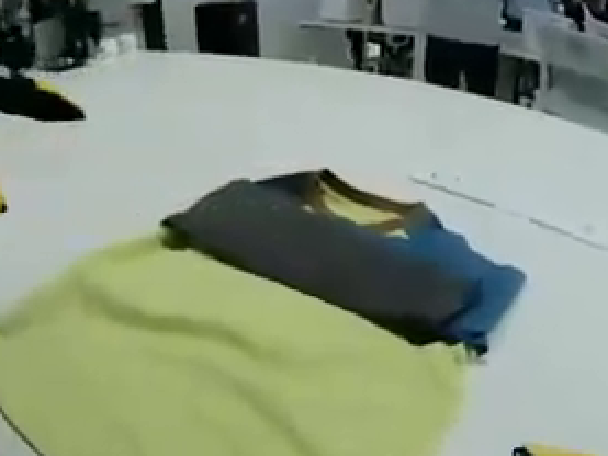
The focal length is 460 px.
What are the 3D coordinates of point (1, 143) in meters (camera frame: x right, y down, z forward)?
(-0.612, -0.184, 0.795)

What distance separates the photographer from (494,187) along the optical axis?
617mm

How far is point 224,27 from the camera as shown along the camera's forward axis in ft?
9.009

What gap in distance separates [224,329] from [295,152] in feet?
1.325

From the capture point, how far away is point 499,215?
547 millimetres

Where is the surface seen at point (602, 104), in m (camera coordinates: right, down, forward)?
(1.257, -0.522, 1.596)

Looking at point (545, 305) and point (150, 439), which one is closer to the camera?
point (150, 439)

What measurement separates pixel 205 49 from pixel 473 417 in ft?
9.753

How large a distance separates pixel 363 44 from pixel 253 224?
3.554 metres

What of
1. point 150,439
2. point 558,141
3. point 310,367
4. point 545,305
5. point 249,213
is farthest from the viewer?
point 558,141

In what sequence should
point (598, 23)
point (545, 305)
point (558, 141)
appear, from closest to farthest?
point (545, 305)
point (558, 141)
point (598, 23)

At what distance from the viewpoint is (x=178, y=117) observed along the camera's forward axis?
2.859 feet

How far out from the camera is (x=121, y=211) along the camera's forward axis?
1.757 ft

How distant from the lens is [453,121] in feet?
2.875

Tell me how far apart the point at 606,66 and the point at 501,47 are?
1.904ft

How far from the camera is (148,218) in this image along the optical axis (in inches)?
20.50

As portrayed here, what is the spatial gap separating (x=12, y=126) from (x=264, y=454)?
98.7 centimetres

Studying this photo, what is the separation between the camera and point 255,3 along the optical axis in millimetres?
2761

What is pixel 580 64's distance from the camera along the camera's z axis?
63.72 inches

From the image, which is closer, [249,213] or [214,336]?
[214,336]

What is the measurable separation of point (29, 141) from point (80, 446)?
74.1 cm

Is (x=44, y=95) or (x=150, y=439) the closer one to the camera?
(x=150, y=439)

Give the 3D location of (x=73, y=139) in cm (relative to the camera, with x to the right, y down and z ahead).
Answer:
(-42.4, -17.2, 78.0)
